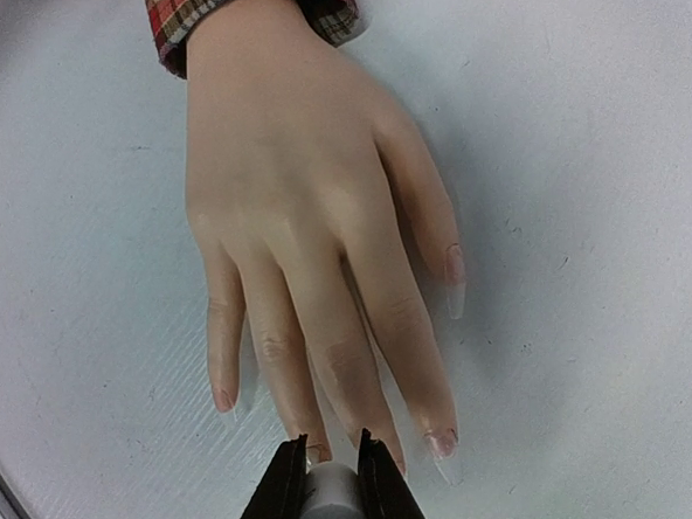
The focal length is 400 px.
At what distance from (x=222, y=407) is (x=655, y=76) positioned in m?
0.244

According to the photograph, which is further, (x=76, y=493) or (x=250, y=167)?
(x=76, y=493)

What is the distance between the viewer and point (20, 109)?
7.50 inches

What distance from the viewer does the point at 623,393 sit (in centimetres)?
12.8

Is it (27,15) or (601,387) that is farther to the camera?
(27,15)

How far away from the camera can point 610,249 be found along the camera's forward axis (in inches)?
5.43

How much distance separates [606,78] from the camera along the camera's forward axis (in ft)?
0.488

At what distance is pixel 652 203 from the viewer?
138 millimetres

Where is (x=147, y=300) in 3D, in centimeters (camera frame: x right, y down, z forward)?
(-8.4, 1.8, 15.7)

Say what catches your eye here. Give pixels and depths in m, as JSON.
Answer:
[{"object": "grey round cap", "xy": [334, 497], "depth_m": 0.070}]

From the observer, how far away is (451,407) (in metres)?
0.113

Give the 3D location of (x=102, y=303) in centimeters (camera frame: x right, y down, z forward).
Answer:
(-11.1, 2.0, 16.0)

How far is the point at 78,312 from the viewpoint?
0.527 ft

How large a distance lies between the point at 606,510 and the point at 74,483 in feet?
0.804

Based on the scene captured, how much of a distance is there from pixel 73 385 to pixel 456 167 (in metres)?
0.198

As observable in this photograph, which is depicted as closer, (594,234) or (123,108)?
(594,234)

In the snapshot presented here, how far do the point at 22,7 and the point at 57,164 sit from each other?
7.99 inches

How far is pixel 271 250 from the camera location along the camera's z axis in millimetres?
118
